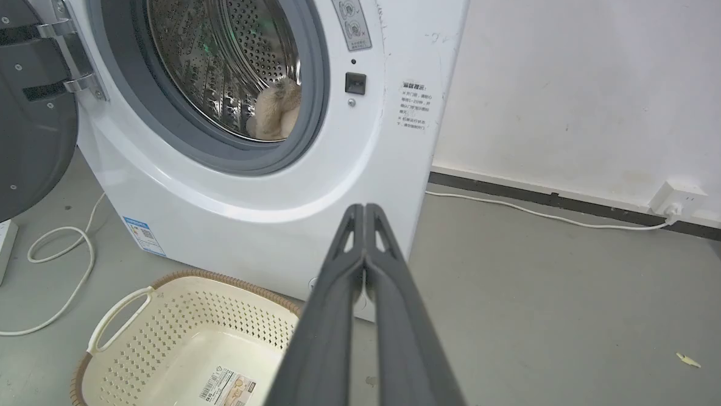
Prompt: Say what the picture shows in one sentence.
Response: A gripper is positioned in front of a white washing machine, with a cream laundry basket on the floor nearby.

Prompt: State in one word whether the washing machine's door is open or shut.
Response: Open

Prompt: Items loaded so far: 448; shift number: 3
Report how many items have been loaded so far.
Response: So far, 448 items have been loaded.

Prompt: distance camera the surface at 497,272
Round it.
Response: Depth: 73 cm.

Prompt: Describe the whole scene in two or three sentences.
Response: A white front-loading washing machine stands on a grey floor against a white wall, with a light-coloured, fluffy item inside its drum. A cream perforated basket with a brown rim sits on the floor in front of it, and white cords run along the floor. The dark grey jaws of a gripper reach into the view from the bottom.

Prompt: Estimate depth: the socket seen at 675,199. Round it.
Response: 77 cm or so.

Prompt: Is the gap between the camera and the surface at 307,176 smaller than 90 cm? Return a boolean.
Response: True

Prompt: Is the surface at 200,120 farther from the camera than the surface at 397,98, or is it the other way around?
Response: Farther: the surface at 200,120

